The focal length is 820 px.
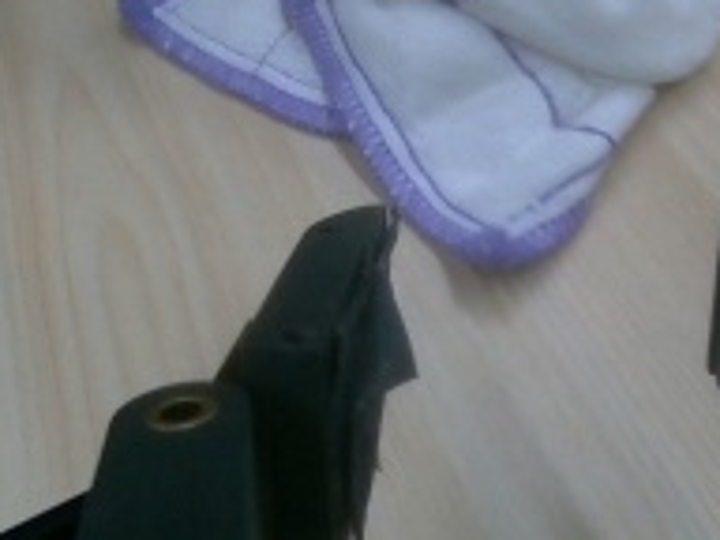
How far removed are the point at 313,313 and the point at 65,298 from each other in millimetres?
113

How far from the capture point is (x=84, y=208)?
189 mm

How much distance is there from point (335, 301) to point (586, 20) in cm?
12.4

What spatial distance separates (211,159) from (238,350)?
12.4 centimetres

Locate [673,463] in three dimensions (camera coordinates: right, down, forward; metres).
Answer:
(0.058, 0.036, 0.146)

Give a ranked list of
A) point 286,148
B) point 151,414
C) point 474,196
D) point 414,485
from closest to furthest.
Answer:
point 151,414 < point 414,485 < point 474,196 < point 286,148

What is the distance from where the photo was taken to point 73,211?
18.9cm

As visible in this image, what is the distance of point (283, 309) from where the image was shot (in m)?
0.081

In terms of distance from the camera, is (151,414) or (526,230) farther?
(526,230)

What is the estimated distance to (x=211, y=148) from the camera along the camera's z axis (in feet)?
0.640

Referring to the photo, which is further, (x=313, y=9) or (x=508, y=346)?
(x=313, y=9)

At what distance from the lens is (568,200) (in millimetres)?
170

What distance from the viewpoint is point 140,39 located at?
21.6 centimetres

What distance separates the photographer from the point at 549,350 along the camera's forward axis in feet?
0.527

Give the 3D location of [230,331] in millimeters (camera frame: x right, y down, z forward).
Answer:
(-25, 12, 170)

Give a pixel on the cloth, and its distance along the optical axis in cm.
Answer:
(470,9), 18.0 cm

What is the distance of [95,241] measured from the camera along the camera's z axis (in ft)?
0.605

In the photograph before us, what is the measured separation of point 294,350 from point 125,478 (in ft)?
0.056
